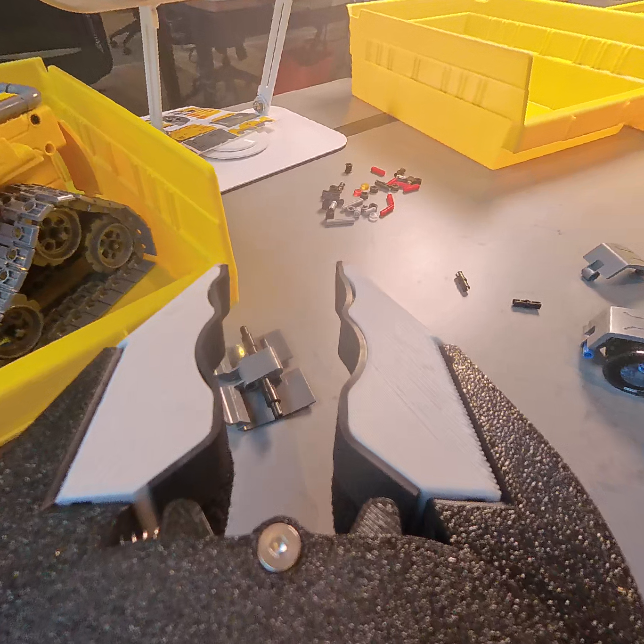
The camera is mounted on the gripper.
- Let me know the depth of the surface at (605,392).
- 8.7 inches
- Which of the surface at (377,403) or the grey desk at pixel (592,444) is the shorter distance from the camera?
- the surface at (377,403)
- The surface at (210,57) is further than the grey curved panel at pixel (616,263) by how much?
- 57.3 inches
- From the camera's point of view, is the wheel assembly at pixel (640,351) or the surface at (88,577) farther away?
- the wheel assembly at pixel (640,351)
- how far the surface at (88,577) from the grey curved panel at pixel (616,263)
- 12.7 inches
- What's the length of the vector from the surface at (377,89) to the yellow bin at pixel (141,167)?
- 14.8 inches
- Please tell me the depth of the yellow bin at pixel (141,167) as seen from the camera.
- 8.9 inches
